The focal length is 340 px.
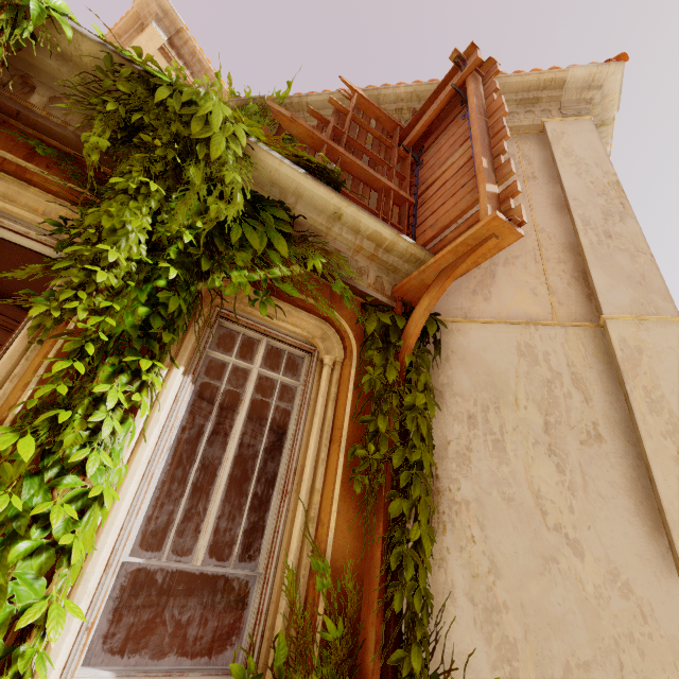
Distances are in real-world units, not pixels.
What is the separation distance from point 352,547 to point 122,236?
299 cm

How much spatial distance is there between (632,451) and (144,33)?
12.1 m

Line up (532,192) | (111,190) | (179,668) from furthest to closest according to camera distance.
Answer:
1. (532,192)
2. (111,190)
3. (179,668)

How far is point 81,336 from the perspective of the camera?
90.0 inches

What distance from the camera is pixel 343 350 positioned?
3537 mm

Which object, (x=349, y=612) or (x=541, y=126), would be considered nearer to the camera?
(x=349, y=612)

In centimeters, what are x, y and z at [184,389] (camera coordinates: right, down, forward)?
(-126, 41, 276)

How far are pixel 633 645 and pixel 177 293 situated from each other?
4.15m

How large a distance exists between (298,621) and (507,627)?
5.02ft

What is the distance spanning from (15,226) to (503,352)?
14.6 feet

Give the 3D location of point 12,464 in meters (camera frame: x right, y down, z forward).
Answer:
(-1.77, 0.67, 1.83)

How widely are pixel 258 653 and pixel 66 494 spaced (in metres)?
1.70

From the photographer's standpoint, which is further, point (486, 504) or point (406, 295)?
point (406, 295)

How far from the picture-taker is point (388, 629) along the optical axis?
97.2 inches

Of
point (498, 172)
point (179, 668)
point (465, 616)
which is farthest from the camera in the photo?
point (498, 172)

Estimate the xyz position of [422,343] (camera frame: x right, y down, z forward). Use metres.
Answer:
(0.91, 0.04, 3.69)

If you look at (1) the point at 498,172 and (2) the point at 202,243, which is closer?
(2) the point at 202,243

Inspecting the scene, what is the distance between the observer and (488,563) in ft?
8.85

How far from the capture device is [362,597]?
2.63 metres

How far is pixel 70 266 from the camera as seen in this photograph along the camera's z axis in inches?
92.6

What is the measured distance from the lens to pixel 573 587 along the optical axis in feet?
8.37

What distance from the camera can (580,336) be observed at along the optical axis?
11.8 feet

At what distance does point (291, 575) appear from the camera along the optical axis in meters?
2.42
